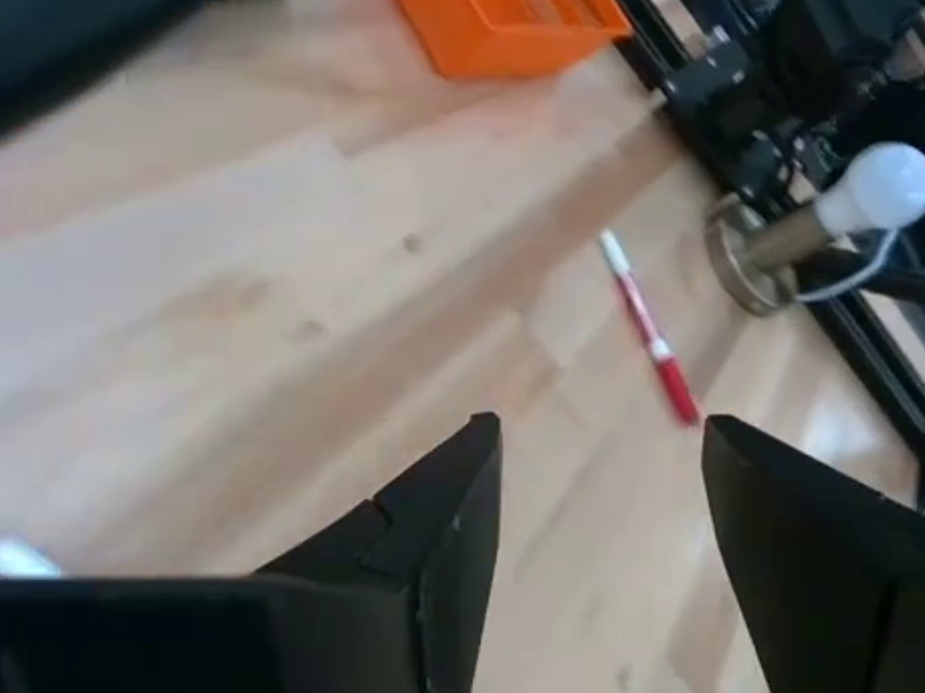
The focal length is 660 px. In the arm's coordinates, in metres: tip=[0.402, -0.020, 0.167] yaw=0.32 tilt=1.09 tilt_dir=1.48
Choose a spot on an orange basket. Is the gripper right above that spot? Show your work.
Orange basket: pixel (471, 25)
Spot straight below the gripper: (276, 620)
Error right in the picture ≈ 0.016 m
Error up in the picture ≈ 0.296 m
Picture right, in the arm's axes = (cos(yaw), sin(yaw)) = (cos(0.32), sin(0.32)) = (0.949, 0.315)
Picture up, in the arm's axes = (-sin(yaw), cos(yaw)) = (-0.315, 0.949)
Move = error right · picture right + error up · picture up = 0.016 · (0.949, 0.315) + 0.296 · (-0.315, 0.949) = (-0.078, 0.286) m
Goal = tip + move = (0.402, -0.020) + (-0.078, 0.286) = (0.324, 0.266) m
Distance to move = √((-0.078)² + 0.286²) = 0.296 m
Lined up (within 0.02 m)? 0.296 ≥ 0.02, so no
